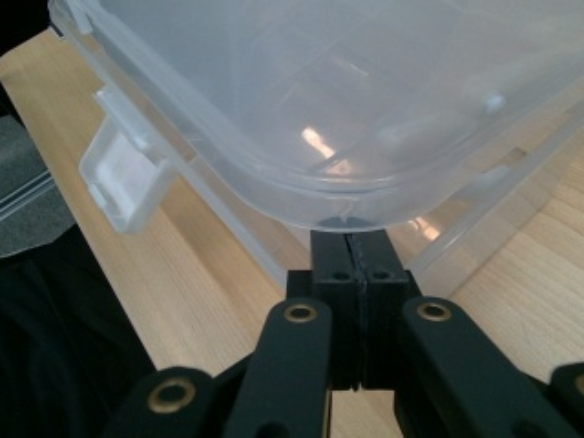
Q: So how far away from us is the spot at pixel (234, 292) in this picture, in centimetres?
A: 24.9 cm.
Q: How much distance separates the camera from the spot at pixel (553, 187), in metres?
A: The camera is 0.221 m from the spot at pixel (553, 187).
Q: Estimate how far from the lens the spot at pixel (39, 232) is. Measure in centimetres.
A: The camera is 120.1 cm from the spot at pixel (39, 232).
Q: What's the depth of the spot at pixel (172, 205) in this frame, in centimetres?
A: 29.9 cm from the camera.
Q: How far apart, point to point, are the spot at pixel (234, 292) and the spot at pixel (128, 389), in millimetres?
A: Best guess: 113 mm.
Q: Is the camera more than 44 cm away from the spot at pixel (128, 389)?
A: nope
